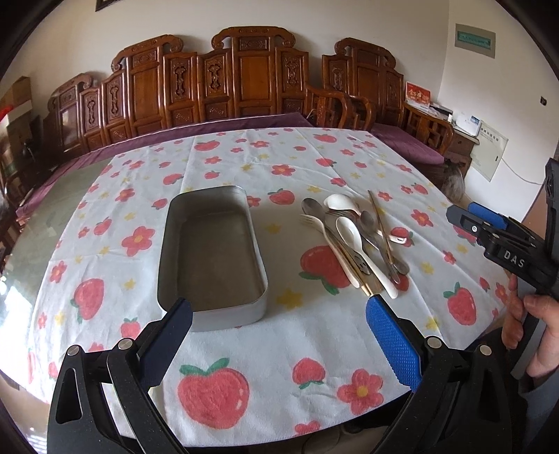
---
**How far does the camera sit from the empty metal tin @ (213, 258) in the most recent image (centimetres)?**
29.8 centimeters

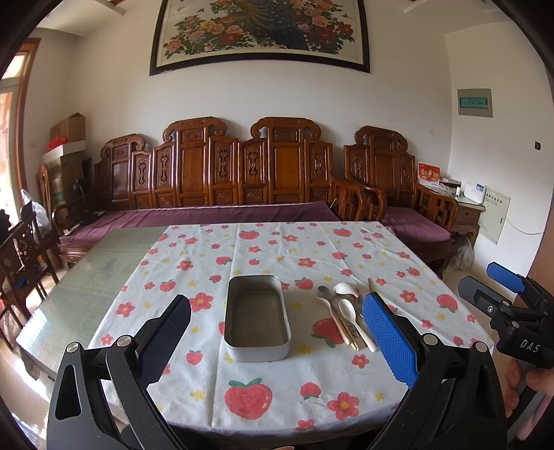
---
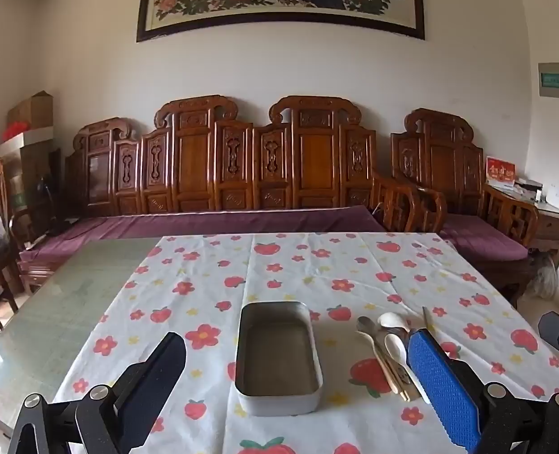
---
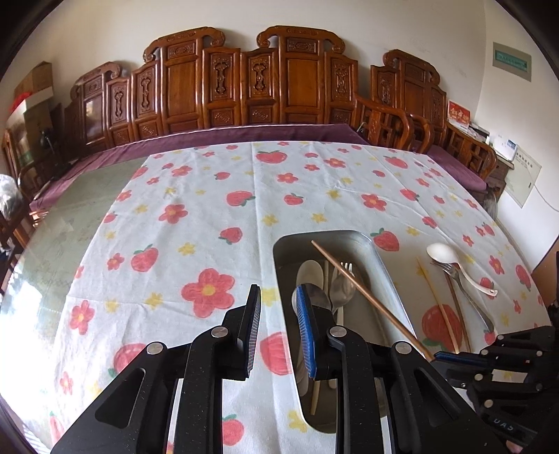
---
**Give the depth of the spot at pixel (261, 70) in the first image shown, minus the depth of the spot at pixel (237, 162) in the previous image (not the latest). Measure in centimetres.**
-50.1 centimeters

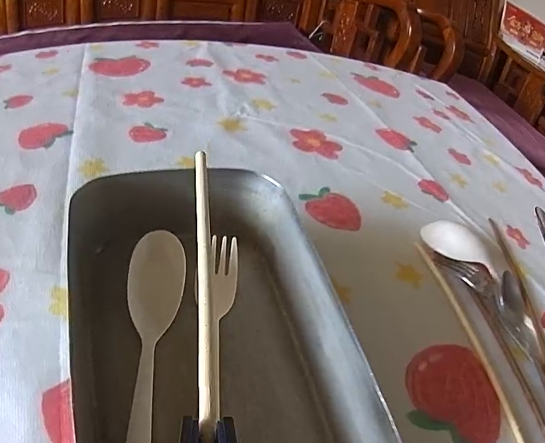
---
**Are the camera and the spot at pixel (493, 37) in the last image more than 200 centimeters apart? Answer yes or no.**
No

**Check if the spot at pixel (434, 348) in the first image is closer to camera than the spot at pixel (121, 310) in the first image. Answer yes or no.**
Yes

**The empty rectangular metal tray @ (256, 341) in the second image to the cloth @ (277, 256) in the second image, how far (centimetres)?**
33.5 centimeters

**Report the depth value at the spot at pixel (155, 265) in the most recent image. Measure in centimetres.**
22.3 centimeters

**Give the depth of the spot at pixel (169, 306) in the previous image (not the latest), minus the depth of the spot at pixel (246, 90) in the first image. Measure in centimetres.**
-85.5 centimeters

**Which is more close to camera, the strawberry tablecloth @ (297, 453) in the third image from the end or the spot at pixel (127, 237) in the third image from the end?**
The strawberry tablecloth @ (297, 453) in the third image from the end

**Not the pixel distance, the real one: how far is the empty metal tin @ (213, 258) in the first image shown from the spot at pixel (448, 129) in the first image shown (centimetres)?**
149.0 centimeters

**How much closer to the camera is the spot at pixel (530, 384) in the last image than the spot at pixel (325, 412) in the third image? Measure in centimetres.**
7.5 centimeters

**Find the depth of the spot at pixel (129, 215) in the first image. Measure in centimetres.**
36.0 centimeters

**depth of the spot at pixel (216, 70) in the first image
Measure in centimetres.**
98.1 centimeters

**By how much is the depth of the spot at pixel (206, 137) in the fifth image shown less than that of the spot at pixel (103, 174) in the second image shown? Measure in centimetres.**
100.7 centimeters

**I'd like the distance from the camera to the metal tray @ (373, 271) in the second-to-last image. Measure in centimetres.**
24.1 centimeters

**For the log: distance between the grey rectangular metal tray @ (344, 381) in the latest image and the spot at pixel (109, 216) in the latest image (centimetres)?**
15.8 centimeters

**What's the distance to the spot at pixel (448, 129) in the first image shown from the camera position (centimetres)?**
90.8 centimeters

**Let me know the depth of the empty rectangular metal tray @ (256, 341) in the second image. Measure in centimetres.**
39.4 centimeters

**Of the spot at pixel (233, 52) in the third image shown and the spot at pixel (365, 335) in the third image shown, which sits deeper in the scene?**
The spot at pixel (233, 52) in the third image shown

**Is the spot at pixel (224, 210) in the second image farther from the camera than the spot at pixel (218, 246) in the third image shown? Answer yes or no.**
Yes

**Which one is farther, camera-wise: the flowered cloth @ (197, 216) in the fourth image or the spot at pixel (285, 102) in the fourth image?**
The spot at pixel (285, 102) in the fourth image

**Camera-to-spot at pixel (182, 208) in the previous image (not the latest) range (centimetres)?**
36.6 centimeters

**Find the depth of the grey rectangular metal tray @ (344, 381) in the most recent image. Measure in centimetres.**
18.2 centimeters

